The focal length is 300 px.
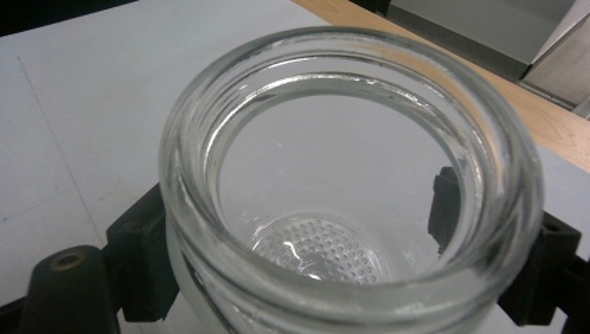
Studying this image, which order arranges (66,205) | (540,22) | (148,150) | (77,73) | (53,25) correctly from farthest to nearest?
(540,22), (53,25), (77,73), (148,150), (66,205)

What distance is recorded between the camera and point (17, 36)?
1.032 feet

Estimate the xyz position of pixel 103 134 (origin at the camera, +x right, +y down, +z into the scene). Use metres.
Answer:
(-0.151, -0.026, 0.237)

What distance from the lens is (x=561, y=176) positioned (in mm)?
218

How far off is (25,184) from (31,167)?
15 mm

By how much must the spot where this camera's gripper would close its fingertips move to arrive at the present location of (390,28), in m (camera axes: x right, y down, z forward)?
(0.110, -0.178, 0.261)

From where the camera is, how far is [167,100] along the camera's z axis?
0.865 feet

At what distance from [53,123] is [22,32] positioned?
6.29 inches

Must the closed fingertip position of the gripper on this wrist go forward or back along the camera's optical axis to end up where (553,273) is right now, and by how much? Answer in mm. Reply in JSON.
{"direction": "back", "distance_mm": 45}

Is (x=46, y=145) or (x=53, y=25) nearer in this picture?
(x=46, y=145)

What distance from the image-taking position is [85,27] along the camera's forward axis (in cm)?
33.1

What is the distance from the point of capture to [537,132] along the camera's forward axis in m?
0.279

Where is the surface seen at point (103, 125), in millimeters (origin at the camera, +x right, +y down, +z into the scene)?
(-154, -33, 243)

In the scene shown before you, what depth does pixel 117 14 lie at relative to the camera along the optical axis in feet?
1.147

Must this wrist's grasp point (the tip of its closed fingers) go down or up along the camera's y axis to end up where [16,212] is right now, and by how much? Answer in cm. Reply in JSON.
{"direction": "down", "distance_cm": 2.3}

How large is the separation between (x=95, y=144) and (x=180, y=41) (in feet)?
0.498

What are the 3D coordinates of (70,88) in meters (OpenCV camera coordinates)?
(-0.202, -0.070, 0.270)

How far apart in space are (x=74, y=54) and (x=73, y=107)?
8.3 centimetres

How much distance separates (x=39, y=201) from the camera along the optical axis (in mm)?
200

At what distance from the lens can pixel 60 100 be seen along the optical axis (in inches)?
10.23

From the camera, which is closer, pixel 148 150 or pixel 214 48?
pixel 148 150

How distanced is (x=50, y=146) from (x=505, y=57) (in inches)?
71.42

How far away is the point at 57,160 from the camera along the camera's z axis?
0.723 feet

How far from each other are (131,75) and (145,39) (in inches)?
2.49

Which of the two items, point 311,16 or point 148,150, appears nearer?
point 148,150

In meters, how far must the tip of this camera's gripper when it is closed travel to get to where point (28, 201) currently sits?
0.206

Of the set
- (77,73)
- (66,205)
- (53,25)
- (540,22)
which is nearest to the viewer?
(66,205)
